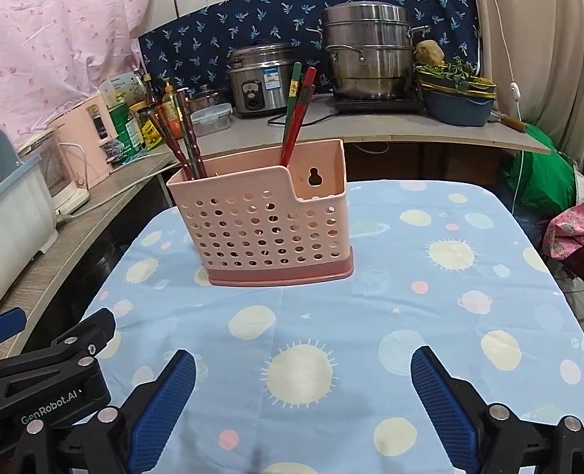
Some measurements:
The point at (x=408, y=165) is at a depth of 0.803 m.
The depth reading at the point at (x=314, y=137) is 0.688 m.
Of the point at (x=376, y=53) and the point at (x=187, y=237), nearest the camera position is the point at (x=187, y=237).
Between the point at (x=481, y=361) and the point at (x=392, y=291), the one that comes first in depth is the point at (x=481, y=361).
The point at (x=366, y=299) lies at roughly 0.302 m from the camera.
